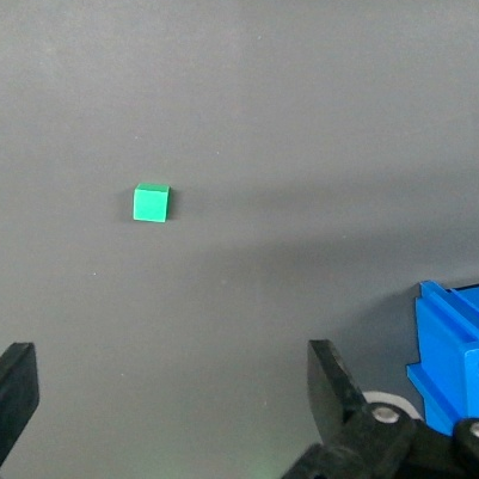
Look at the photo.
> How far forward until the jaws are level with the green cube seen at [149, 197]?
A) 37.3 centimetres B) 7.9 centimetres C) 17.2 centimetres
A
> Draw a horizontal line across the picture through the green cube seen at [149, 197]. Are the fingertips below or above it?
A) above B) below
B
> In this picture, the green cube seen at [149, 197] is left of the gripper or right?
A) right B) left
B
